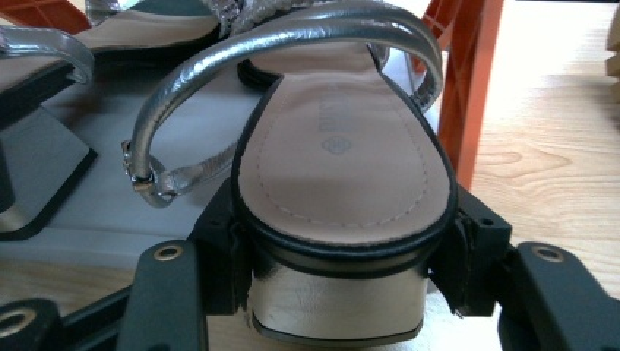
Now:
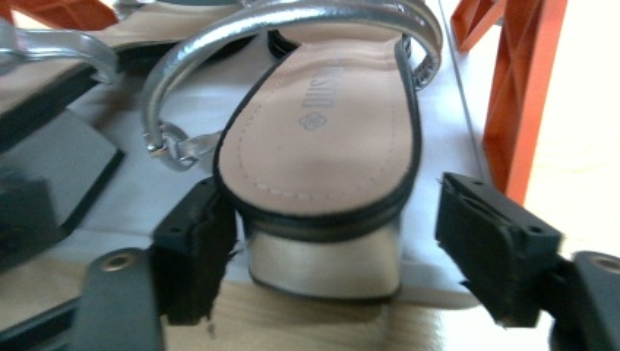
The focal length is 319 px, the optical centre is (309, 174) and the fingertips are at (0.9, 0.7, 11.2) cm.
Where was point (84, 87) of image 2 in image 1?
[59, 85]
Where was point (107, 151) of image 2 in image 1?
[80, 150]
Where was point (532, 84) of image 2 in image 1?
[473, 100]
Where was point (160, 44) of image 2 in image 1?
[135, 49]
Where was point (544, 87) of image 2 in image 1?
[482, 103]
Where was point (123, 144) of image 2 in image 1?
[95, 145]
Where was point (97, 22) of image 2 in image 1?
[68, 26]
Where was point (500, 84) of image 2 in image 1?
[448, 99]
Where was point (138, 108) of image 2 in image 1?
[110, 111]
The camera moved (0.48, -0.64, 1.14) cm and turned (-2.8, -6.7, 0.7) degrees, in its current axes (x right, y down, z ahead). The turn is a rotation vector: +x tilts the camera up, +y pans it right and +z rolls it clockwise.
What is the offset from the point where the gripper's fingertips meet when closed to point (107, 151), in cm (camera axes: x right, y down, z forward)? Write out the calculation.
Same point in image 1: (80, 150)
Lens distortion: small
Corrected for the turn = (80, 150) rotated by (2.8, 6.7, -0.7) degrees = (131, 139)
Shift in x = 131 - 107 = 24 px
Pixels from centre = 131 - 309 = -178 px
Depth = (focal length * move right - pixels from centre * move ahead) / shift = (319 * 0.48 - (-178) * 1.14) / 24 = (153.12 - (-202.92)) / 24 = 356.04 / 24 = 14.8 cm
Right of the camera = (x - centre x) * depth / focal length = (107 - 309) * 14.8 / 319 = -9.4 cm
Down from the camera = (y - centre y) * depth / focal length = (151 - 174) * 14.8 / 319 = -1.1 cm
From the fingertips = (right, down, depth) - fingertips = (-9.4, -1.1, 14.8) - (0.9, 0.7, 11.2) = (-10.3, -1.8, 3.6) cm
Between the fingers? no
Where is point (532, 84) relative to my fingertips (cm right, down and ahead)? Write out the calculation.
Same point in image 1: (473, 100)
Lens distortion: small
Corrected for the turn = (473, 100) rotated by (2.8, 6.7, -0.7) degrees = (525, 75)
Shift in y = 75 - 84 = -9 px, too small to triangulate
Depth ≈ 10.4 cm
Right of the camera = (x - centre x) * depth / focal length = (532 - 309) * 10.4 / 319 = 7.3 cm
Down from the camera = (y - centre y) * depth / focal length = (84 - 174) * 10.4 / 319 = -2.9 cm
From the fingertips = (right, down, depth) - fingertips = (7.3, -2.9, 10.4) - (0.9, 0.7, 11.2) = (6.4, -3.6, -0.8) cm
Between the fingers? no
